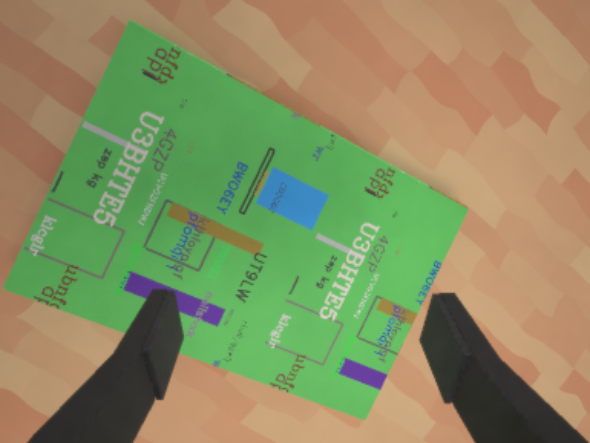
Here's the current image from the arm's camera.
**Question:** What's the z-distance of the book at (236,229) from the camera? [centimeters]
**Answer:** 17.6 cm.

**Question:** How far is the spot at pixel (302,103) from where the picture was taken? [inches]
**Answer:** Maybe 7.5 in.

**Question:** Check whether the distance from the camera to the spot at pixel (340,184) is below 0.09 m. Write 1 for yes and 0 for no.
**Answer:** 0

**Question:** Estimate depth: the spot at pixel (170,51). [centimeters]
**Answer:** It's about 16.1 cm away.

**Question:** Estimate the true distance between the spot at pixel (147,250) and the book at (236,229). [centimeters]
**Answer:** 4.4 cm

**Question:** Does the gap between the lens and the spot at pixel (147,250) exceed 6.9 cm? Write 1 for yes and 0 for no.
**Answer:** 1

